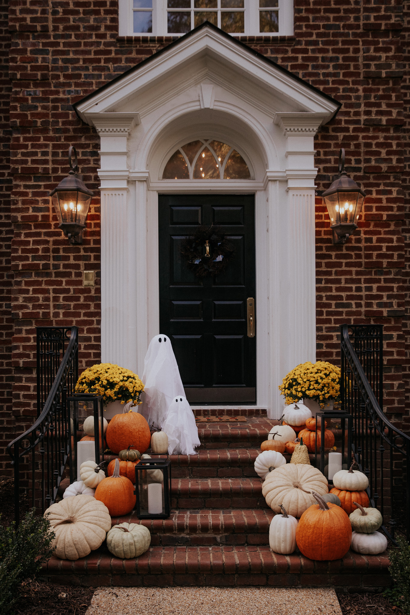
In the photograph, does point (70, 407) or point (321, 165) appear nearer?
point (70, 407)

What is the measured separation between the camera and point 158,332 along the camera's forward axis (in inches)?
202

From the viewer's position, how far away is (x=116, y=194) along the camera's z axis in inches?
189

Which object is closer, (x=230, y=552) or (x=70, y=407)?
(x=230, y=552)

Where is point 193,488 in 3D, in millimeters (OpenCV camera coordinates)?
(-91, 1451, 3598)

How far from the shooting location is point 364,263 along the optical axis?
489 centimetres

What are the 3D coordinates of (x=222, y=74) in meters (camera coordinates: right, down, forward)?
(0.19, -2.55, 4.90)

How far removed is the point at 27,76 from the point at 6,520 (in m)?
4.56

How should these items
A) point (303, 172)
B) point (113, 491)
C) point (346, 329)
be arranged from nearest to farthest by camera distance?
point (113, 491), point (346, 329), point (303, 172)

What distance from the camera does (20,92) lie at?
4.86m

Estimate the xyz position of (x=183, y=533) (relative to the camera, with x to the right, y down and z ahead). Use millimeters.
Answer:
(-160, 1667, 3311)

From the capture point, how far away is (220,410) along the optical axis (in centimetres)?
499

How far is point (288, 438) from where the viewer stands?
3992mm

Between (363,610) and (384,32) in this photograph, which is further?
(384,32)

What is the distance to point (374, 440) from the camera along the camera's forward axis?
12.0 ft

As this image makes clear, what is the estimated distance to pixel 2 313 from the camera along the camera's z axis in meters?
5.32

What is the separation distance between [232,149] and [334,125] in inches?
46.0

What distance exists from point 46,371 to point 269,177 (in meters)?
3.07

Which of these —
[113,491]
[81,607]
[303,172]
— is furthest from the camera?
[303,172]

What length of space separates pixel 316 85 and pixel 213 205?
1724mm

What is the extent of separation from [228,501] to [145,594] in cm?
95

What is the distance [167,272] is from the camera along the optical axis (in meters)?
5.19

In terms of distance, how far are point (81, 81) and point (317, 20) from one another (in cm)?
268
